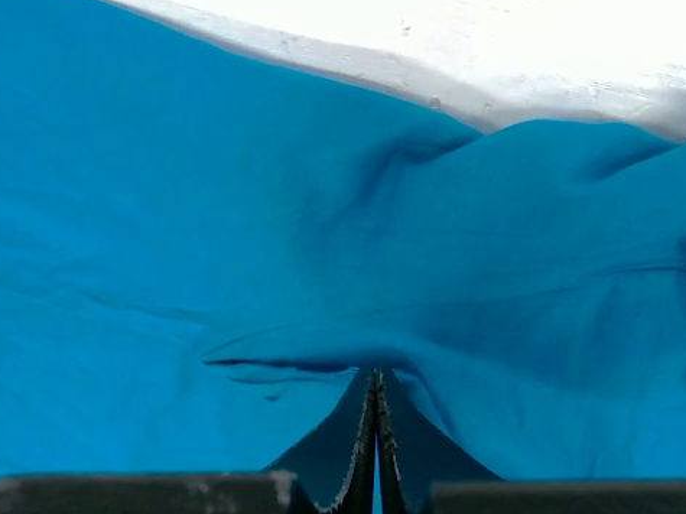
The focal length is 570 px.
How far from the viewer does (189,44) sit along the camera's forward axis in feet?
0.533

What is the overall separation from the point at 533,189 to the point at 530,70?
1.19 inches

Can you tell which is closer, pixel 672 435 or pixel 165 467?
pixel 672 435

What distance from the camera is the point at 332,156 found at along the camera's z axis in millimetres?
161

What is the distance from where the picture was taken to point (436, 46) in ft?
0.488

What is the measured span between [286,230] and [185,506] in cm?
14.3

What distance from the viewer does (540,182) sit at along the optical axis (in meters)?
0.146

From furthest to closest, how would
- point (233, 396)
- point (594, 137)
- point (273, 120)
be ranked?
point (233, 396) → point (273, 120) → point (594, 137)

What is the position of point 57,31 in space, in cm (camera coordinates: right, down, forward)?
(-8.1, -6.4, 17.1)

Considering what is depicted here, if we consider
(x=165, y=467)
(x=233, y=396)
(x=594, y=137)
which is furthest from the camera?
(x=165, y=467)

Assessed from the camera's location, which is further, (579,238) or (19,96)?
(19,96)

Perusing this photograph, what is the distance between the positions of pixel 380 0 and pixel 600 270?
0.092 meters

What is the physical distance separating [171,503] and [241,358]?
164 millimetres

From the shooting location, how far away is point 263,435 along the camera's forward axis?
20.3 cm

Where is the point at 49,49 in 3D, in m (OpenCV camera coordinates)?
(-0.085, -0.060, 0.173)

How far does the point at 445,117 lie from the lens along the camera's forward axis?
0.494 ft

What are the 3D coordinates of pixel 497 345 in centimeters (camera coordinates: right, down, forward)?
(4.7, 2.7, 16.8)

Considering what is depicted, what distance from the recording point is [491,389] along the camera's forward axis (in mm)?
172

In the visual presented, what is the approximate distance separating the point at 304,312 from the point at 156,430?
86 millimetres

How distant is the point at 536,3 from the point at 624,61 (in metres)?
0.026

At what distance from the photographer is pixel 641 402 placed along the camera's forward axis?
159mm

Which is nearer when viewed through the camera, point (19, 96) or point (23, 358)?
point (19, 96)

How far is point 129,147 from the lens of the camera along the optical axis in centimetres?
18.0
